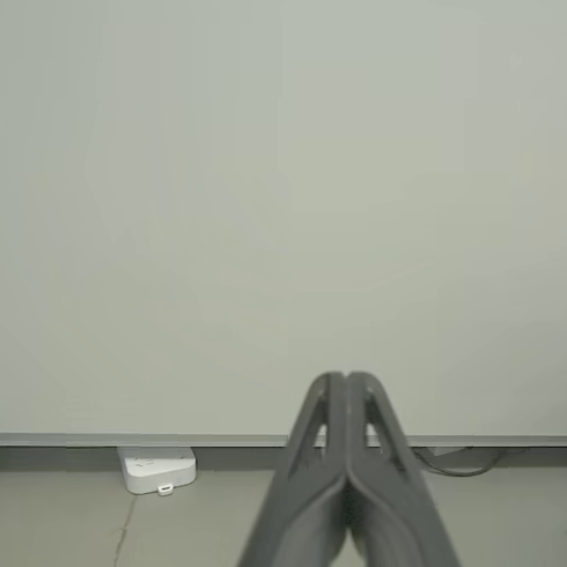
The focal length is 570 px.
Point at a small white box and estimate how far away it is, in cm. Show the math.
Pixel: (159, 469)
Edges: (121, 470), (195, 472)
Apparent size = √((195 − 121)² + (472 − 470)²) = 74 px
True size ≈ 9.7 cm
Distance = focal length × true size / apparent size = 570 × 9.7 / 74 = 74.7 cm
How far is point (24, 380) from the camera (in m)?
0.68
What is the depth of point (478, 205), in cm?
66.6
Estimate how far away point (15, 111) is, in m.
0.54
